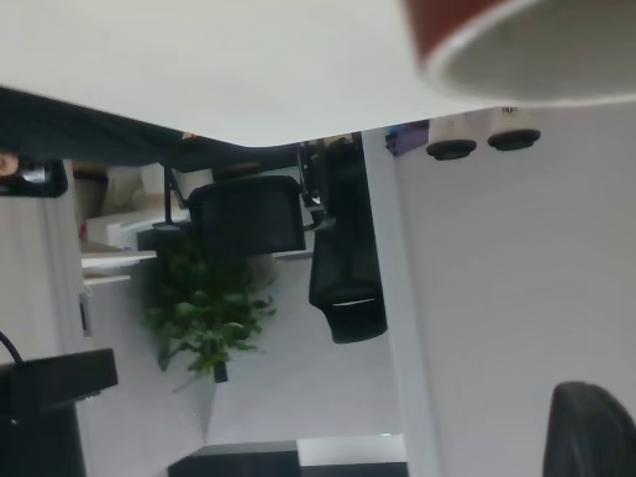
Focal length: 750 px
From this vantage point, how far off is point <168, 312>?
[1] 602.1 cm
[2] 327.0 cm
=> 1
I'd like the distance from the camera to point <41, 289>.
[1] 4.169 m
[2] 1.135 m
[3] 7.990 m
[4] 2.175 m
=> 4
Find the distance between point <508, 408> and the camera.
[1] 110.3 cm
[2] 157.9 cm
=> 2
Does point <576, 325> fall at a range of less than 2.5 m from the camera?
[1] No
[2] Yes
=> 2
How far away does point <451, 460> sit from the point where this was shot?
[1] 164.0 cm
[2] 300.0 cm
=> 1
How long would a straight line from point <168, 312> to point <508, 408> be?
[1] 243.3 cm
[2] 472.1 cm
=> 2
